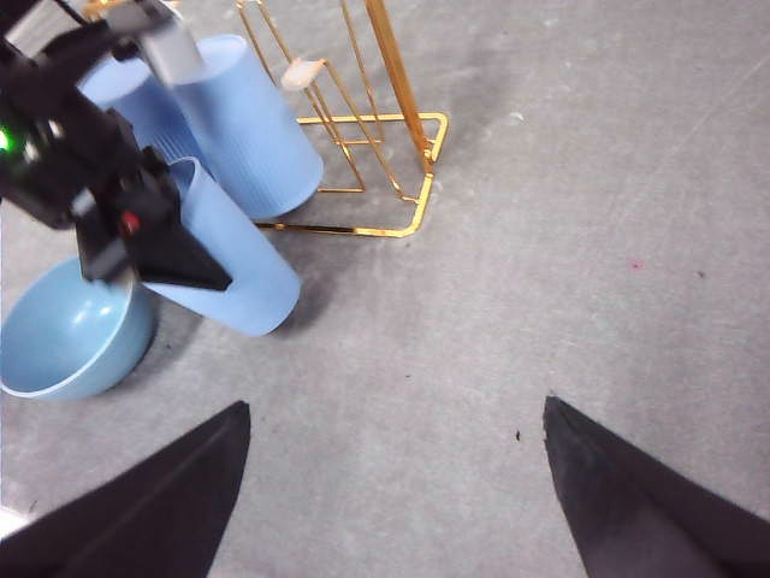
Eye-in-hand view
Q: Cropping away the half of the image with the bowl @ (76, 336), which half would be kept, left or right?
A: right
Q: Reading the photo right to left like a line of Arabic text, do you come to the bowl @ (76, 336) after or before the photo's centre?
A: after
